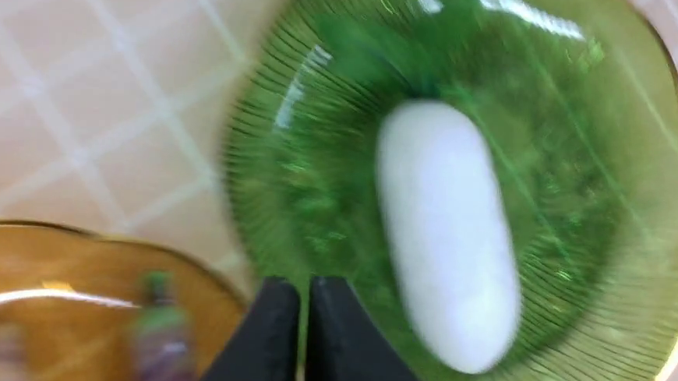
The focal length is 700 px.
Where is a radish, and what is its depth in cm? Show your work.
Position in the image: (450, 231)
Edges: (417, 101), (480, 372)
Apparent size = √((480 - 417)² + (372 - 101)²) = 278 px
True size ≈ 12.0 cm
Depth = focal length · true size / apparent size = 700 · 12.0 / 278 = 30.2 cm
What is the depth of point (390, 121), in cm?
32.3
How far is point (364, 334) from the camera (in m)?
0.094
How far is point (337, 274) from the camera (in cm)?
31.9
